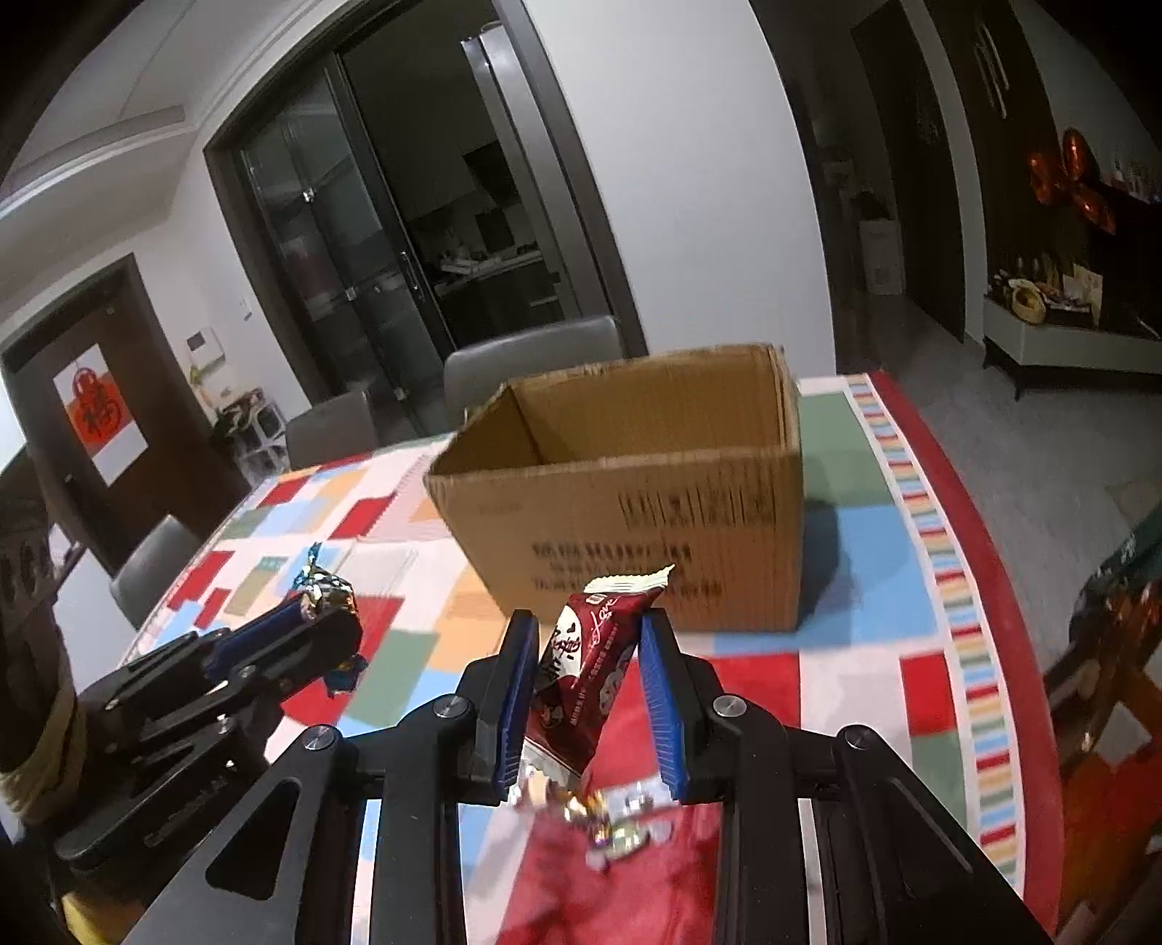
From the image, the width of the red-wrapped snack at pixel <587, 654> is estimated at 2.3 centimeters.
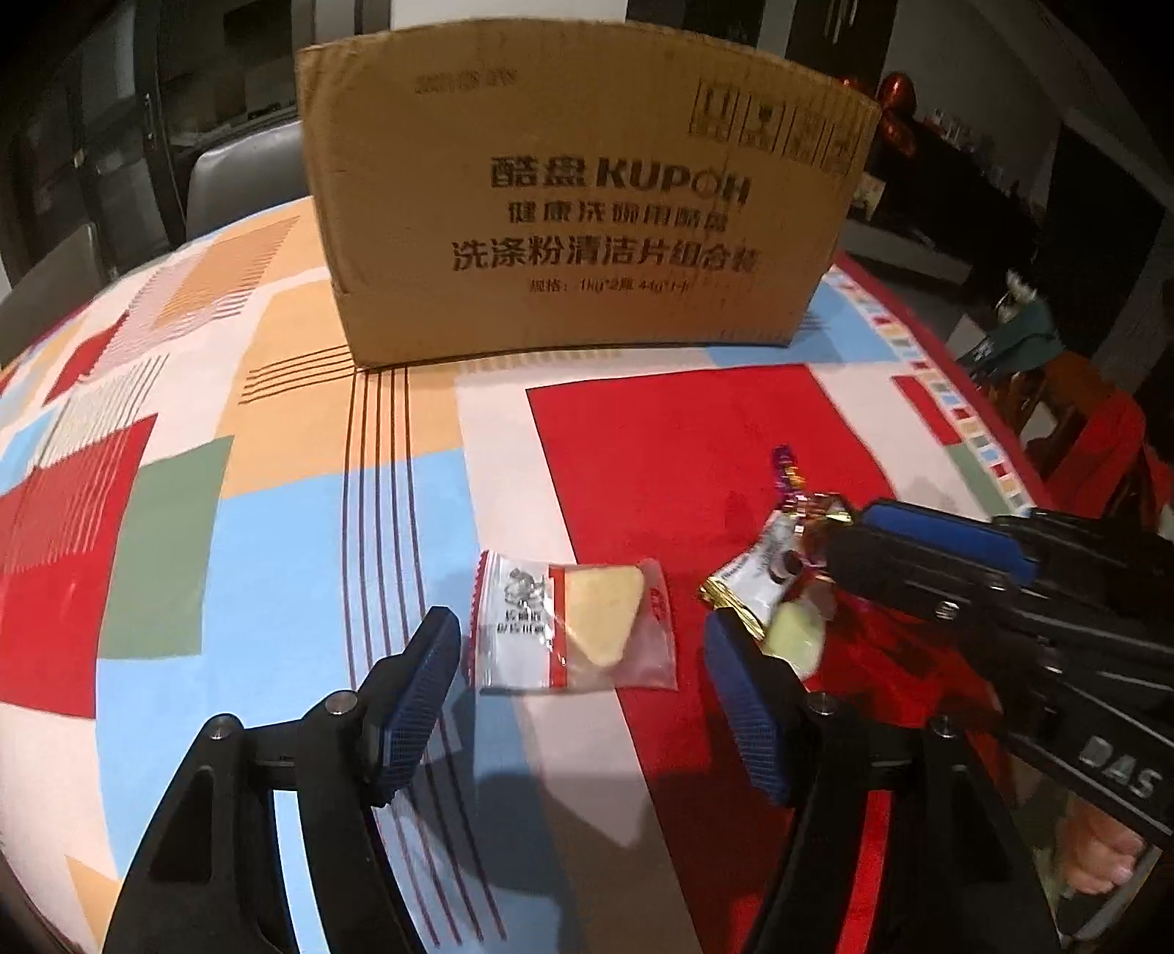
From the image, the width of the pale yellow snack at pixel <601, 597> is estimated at 2.1 centimeters.
